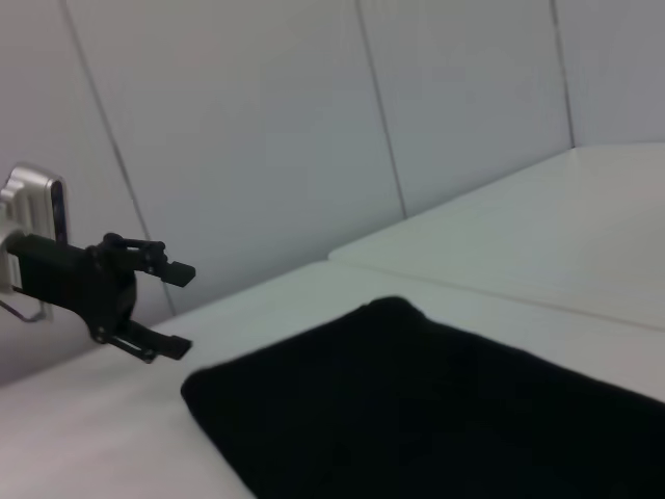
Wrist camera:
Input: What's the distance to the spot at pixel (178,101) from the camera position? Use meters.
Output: Close to 0.842 meters.
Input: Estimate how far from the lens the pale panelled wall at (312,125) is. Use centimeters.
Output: Maybe 93.6 centimeters.
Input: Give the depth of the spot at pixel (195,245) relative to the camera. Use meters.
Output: 0.880 meters or so.
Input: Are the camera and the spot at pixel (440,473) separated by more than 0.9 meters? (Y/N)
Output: N
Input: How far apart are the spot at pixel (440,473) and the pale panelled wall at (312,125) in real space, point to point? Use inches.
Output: Roughly 25.5 inches in a straight line.
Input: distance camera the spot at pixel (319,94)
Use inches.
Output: Estimated at 36.8 inches.
